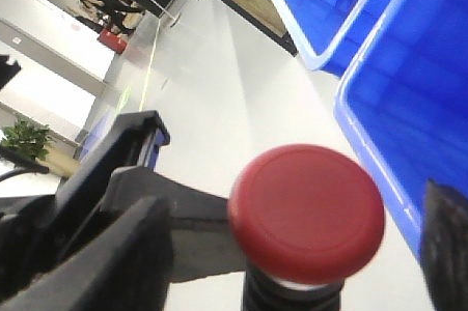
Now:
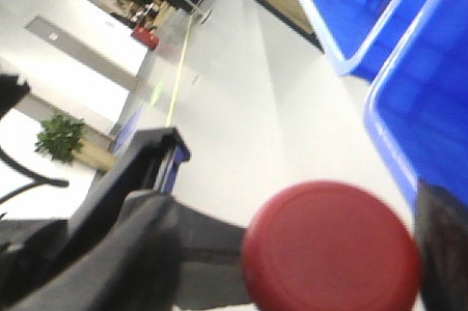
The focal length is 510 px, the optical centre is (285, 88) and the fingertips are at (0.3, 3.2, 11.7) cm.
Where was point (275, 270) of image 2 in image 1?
[259, 217]
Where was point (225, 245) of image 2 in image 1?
[207, 214]
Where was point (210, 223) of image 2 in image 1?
[193, 194]
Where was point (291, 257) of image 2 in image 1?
[273, 207]
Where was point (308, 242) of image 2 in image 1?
[288, 191]
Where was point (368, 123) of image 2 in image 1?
[339, 115]
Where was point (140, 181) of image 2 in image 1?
[123, 163]
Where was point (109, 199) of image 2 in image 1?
[94, 177]
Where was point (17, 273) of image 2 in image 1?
[13, 240]
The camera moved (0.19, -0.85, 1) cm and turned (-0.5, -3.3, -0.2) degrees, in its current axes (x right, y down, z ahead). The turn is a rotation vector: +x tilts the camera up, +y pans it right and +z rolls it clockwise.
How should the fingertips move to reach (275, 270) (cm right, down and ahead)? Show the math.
Same point in image 1: (259, 217)
Lens distortion: small
Without the rotation = (259, 217) rotated by (0.5, 3.3, 0.2) degrees = (288, 212)
Disparity in y = 212 - 270 = -58 px
Pixels from centre = 212 - 88 = 124 px
Depth = (focal length × move down - pixels from centre × move ahead) / disparity = (510 × (-0.85) - 124 × 1) / (-58) = (-433.5 - 124) / (-58) = -557.5 / (-58) = 9.6 cm
Right of the camera = (x - centre x) × depth / focal length = (275 - 285) × 9.6 / 510 = -0.2 cm
Down from the camera = (y - centre y) × depth / focal length = (270 - 88) × 9.6 / 510 = 3.4 cm
Offset = (right, down, depth) - fingertips = (-0.2, 3.4, 9.6) - (0.3, 3.2, 11.7) = (-0.5, 0.2, -2.1) cm
Between the fingers? yes
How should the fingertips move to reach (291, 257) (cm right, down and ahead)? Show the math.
Same point in image 1: (273, 207)
Lens distortion: small
Without the rotation = (273, 207) rotated by (0.5, 3.3, 0.2) degrees = (302, 202)
Disparity in y = 202 - 257 = -55 px
Pixels from centre = 202 - 88 = 114 px
Depth = (focal length × move down - pixels from centre × move ahead) / disparity = (510 × (-0.85) - 114 × 1) / (-55) = (-433.5 - 114) / (-55) = -547.5 / (-55) = 10.0 cm
Right of the camera = (x - centre x) × depth / focal length = (291 - 285) × 10.0 / 510 = 0.1 cm
Down from the camera = (y - centre y) × depth / focal length = (257 - 88) × 10.0 / 510 = 3.3 cm
Offset = (right, down, depth) - fingertips = (0.1, 3.3, 10.0) - (0.3, 3.2, 11.7) = (-0.2, 0.1, -1.7) cm
Between the fingers? yes
